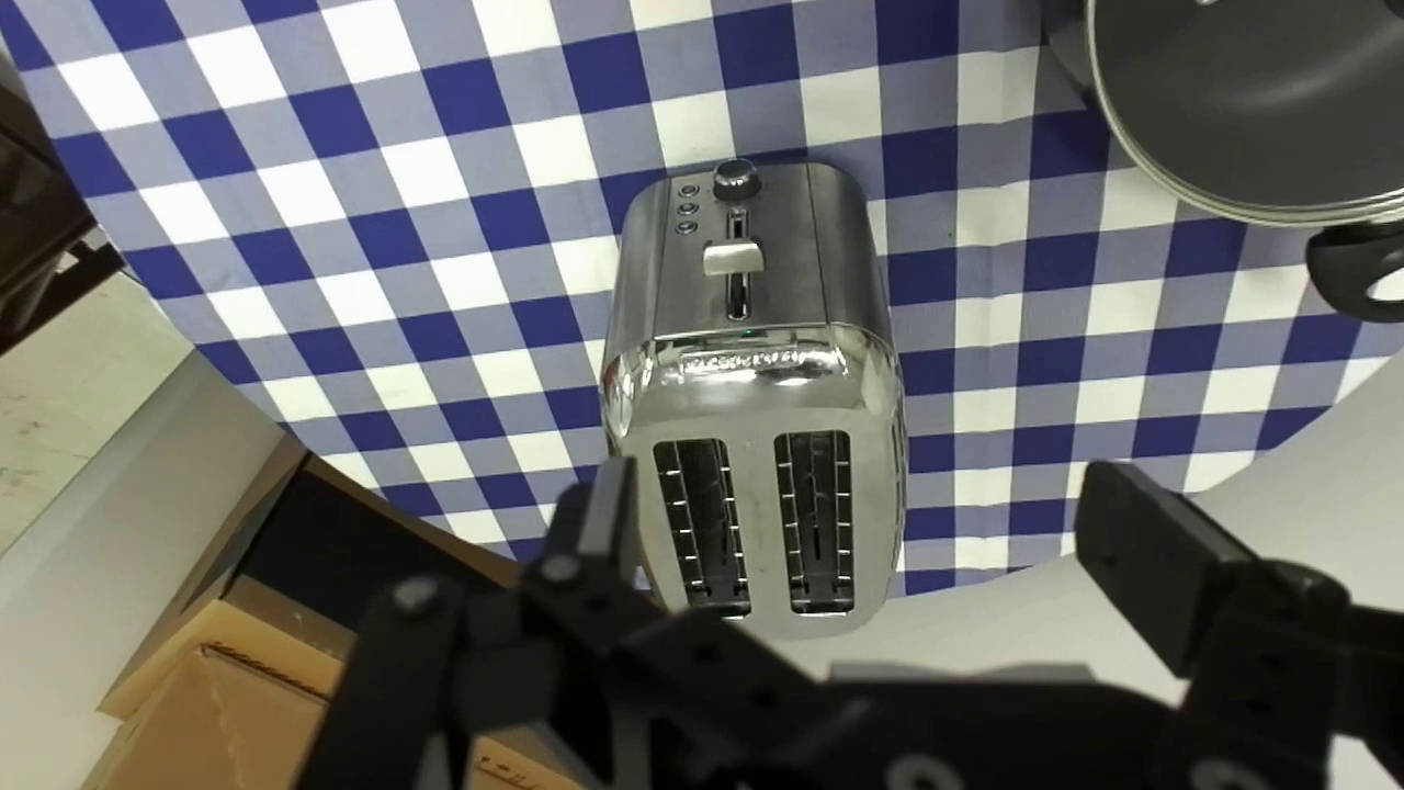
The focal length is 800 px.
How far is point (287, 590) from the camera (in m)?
0.833
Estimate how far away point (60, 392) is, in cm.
161.3
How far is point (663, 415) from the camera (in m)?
0.370
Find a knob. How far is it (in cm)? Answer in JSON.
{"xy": [733, 177], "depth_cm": 43.4}
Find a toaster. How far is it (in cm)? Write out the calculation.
Position in the image: (748, 376)
Endpoints: (602, 411), (902, 388)
Apparent size = sqrt((902 - 602)**2 + (411 - 388)**2) = 301 px
Actual size ~ 14.2 cm
Depth = focal length * actual size / apparent size = 800 * 14.2 / 301 = 37.7 cm
